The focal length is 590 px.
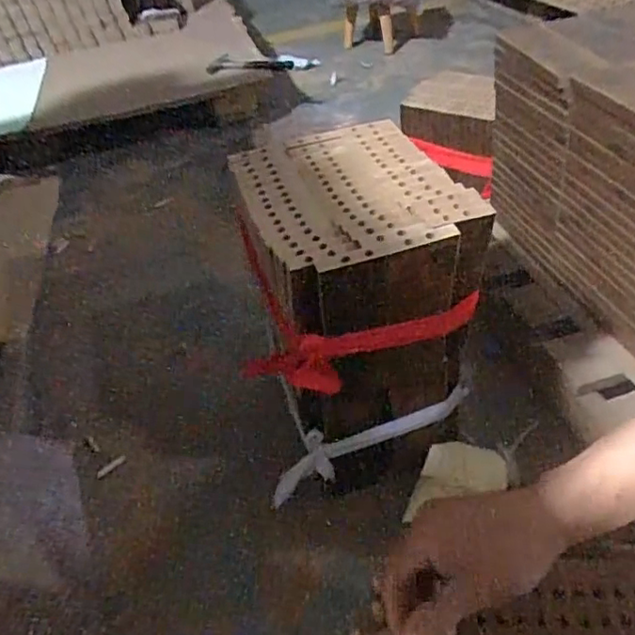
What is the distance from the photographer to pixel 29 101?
189.5cm

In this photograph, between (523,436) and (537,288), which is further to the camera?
(537,288)

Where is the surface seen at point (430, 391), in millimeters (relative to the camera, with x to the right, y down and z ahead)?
(130, 85, 672)

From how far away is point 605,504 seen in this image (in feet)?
1.207

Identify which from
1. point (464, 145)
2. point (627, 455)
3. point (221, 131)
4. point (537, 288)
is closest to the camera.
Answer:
point (627, 455)

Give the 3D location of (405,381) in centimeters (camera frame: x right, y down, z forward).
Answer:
(10.1, 7.2, 66.4)

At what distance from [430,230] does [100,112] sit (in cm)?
121.2

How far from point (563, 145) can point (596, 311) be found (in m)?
0.214

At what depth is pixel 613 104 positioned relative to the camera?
581 mm

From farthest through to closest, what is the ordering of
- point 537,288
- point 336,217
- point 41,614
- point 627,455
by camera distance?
point 537,288
point 41,614
point 336,217
point 627,455

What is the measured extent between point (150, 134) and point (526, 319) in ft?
3.669

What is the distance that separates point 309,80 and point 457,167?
2.275 ft

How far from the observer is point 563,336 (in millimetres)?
750

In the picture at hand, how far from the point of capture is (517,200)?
2.727 feet

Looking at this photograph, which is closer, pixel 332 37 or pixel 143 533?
pixel 143 533

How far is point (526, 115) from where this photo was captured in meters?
0.741

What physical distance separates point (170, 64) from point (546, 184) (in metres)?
1.543

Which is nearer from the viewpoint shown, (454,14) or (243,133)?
(243,133)

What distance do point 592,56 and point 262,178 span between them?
1.370ft

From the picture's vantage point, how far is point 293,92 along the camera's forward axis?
1647 millimetres

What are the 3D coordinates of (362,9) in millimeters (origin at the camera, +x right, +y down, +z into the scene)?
(142, -952, 1807)

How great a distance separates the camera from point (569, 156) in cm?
69.2

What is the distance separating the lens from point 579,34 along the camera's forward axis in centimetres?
73.1
